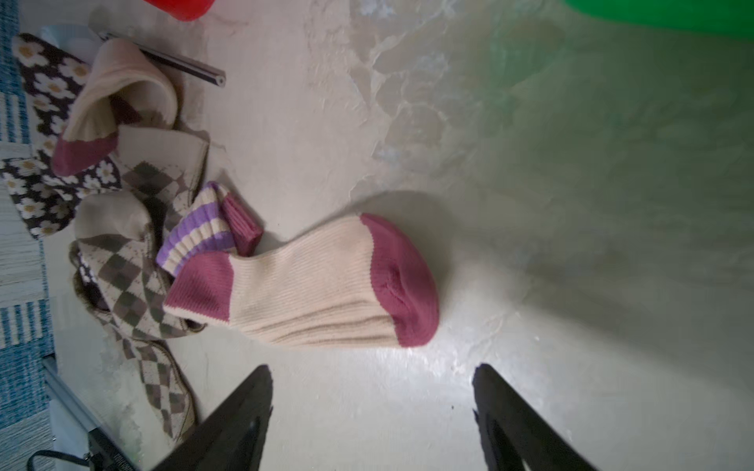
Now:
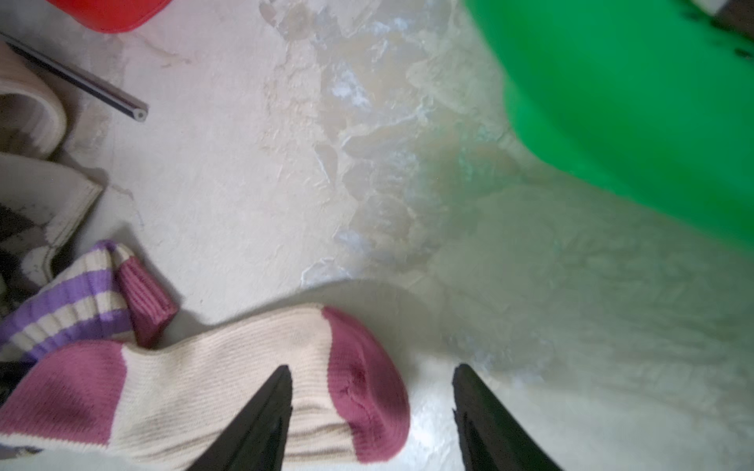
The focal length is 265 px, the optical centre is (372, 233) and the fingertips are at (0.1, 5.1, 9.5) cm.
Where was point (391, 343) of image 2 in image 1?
[427, 246]
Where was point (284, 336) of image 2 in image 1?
[335, 243]
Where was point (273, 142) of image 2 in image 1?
[315, 77]
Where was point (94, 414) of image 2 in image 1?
[218, 301]
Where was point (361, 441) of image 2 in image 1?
[402, 329]
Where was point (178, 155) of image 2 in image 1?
[250, 108]
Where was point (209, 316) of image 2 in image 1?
[284, 235]
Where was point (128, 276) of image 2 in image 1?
[228, 208]
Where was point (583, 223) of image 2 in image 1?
[650, 85]
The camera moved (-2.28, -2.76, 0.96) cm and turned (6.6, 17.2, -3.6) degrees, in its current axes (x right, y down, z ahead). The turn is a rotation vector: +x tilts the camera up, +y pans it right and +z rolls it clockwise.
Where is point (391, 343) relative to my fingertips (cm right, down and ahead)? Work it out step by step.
In image 1: (427, 246)
Lens distortion: small, but non-square pixels can throw off triangulation
Depth by eye ≈ 13.1 cm
Right of the camera ≈ 0.9 cm
Down from the camera ≈ 5.1 cm
Offset = (right, down, depth) − fingertips = (0.9, 5.1, 13.1) − (0.1, 5.1, 9.5) = (0.8, 0.0, 3.6) cm
Would closing now pinch that exact spot? no
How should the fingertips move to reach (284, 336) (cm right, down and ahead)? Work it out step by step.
In image 1: (335, 243)
Lens distortion: small, but non-square pixels can throw off triangulation
Depth by eye ≈ 13.9 cm
Right of the camera ≈ -4.6 cm
Down from the camera ≈ 5.0 cm
Offset = (right, down, depth) − fingertips = (-4.6, 5.0, 13.9) − (0.1, 5.1, 9.5) = (-4.7, -0.1, 4.4) cm
Would closing now pinch that exact spot? no
